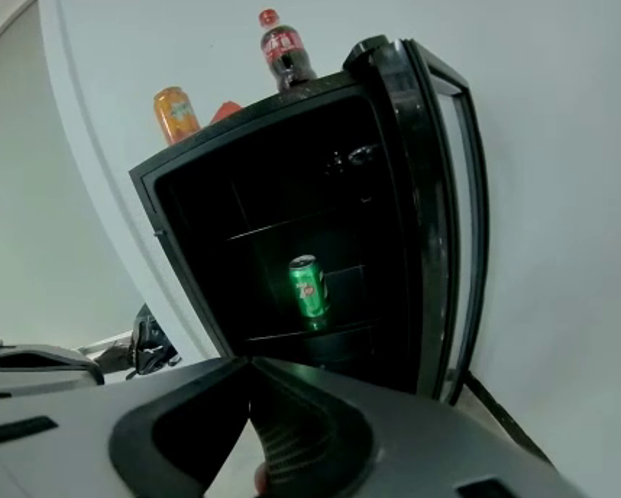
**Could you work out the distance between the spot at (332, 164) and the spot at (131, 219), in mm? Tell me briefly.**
665mm or so.

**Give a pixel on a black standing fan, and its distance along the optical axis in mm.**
I don't see any black standing fan in this image.

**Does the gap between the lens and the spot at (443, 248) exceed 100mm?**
Yes.

